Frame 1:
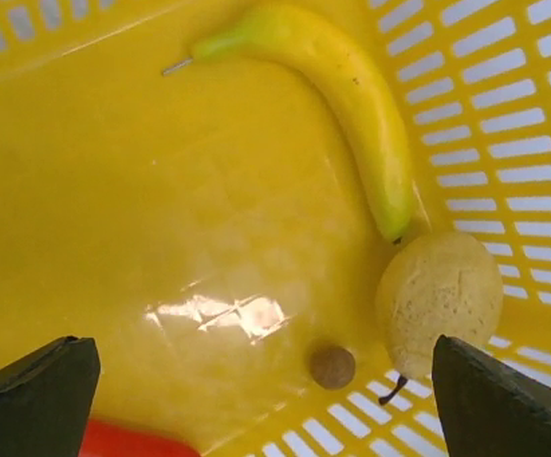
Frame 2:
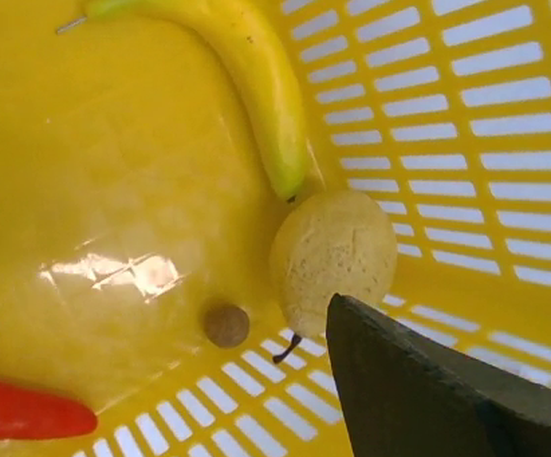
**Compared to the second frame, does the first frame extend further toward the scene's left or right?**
left

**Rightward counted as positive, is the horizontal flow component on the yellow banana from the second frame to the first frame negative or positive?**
positive

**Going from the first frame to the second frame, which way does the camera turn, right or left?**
right

